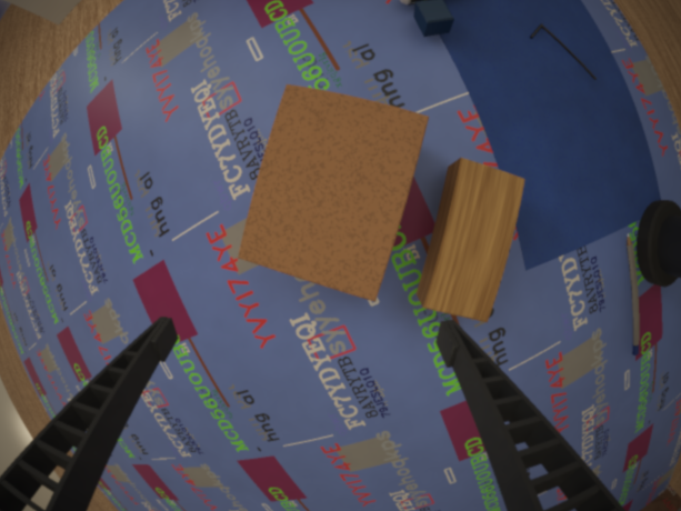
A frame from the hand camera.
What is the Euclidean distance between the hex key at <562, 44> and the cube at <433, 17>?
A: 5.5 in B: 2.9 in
A
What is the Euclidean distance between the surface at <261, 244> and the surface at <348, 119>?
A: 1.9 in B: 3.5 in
B
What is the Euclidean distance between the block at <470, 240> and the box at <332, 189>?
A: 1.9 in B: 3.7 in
B
